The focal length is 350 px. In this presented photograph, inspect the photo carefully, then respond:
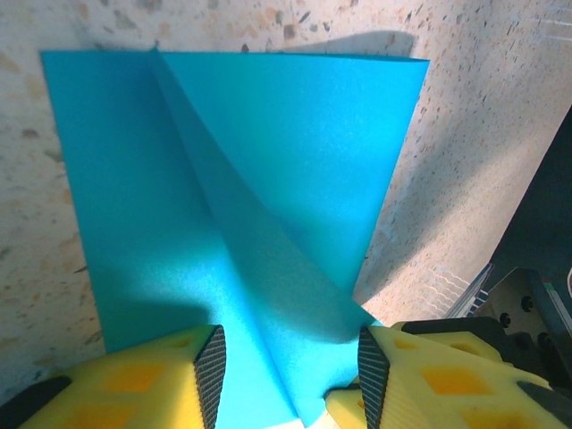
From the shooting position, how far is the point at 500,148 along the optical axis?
26.0 cm

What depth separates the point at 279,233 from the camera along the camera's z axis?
81 mm

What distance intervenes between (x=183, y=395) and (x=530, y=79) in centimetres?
27.6

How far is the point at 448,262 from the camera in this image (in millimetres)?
310

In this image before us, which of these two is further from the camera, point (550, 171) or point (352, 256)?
point (550, 171)

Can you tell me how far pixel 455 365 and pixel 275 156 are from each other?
58 millimetres

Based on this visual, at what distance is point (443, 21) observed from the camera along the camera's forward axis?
0.368 ft

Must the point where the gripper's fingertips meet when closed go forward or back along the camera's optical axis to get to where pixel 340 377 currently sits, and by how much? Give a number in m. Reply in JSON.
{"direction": "forward", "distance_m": 0.037}

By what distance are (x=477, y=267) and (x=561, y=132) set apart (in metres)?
0.25

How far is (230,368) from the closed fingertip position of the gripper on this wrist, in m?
0.03

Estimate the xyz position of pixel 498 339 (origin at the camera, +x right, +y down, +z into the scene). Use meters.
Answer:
(0.082, 0.048, 0.133)

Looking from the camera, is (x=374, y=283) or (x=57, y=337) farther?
(x=374, y=283)

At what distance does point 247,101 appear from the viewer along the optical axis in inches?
2.71

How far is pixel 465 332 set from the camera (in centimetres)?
13.5

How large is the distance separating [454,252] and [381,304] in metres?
0.14

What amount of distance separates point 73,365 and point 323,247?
75mm

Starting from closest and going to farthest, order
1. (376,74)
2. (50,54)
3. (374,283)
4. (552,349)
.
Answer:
(50,54)
(376,74)
(552,349)
(374,283)

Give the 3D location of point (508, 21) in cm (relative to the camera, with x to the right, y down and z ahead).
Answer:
(10.0, -8.6, 15.4)

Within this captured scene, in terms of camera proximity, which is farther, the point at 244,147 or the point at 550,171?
the point at 550,171

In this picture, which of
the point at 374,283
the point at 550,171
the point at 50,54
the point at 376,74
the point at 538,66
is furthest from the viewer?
the point at 550,171

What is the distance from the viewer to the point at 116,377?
0.06 meters

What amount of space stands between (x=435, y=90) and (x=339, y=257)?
0.07 metres

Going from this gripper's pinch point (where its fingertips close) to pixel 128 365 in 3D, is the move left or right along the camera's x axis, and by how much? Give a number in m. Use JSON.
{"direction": "left", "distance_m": 0.033}

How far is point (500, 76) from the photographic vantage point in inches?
7.09

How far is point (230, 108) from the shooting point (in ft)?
0.22

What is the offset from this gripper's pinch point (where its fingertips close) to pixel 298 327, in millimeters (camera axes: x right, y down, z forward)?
(2, 0, 12)

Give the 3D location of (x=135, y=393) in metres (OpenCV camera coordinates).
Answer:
(-0.026, 0.031, 0.060)
